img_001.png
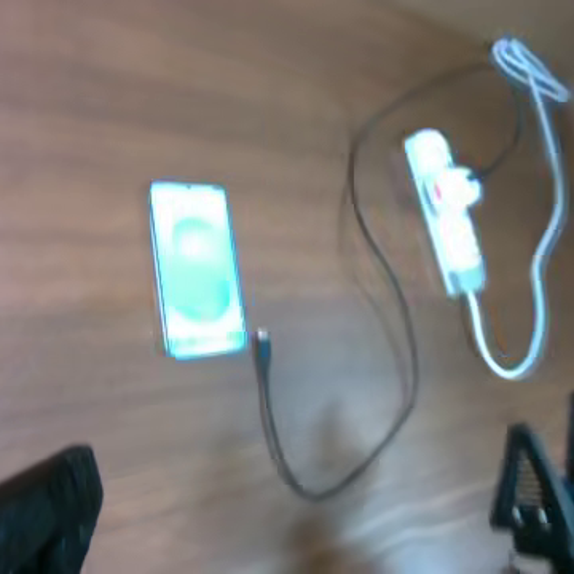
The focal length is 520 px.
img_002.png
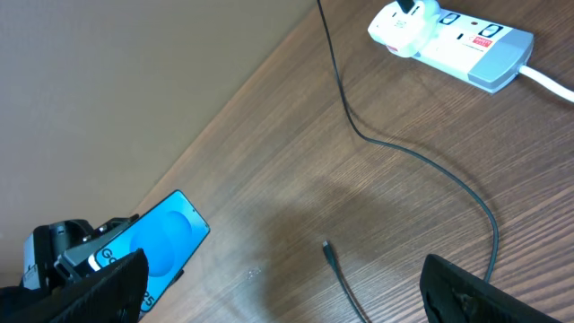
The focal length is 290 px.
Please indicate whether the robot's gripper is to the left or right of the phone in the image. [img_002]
Right.
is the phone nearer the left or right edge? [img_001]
Left.
